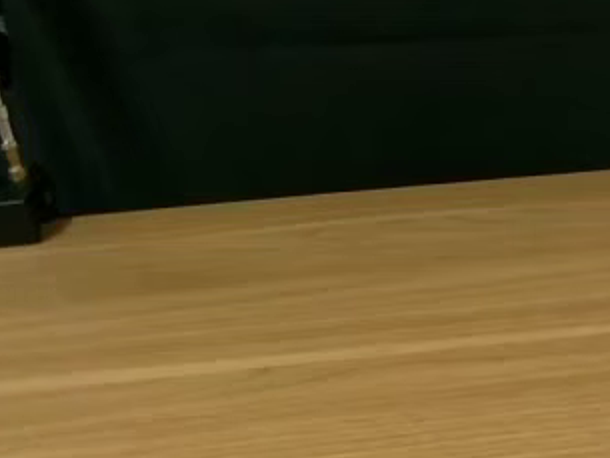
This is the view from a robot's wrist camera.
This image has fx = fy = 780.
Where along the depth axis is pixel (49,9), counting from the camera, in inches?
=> 27 inches.
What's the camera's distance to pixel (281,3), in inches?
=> 27 inches.
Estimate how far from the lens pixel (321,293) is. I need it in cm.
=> 48 centimetres.
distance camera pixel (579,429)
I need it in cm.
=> 34 centimetres.
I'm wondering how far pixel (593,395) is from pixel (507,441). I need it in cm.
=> 6 centimetres.
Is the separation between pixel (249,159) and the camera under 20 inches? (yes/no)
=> No.
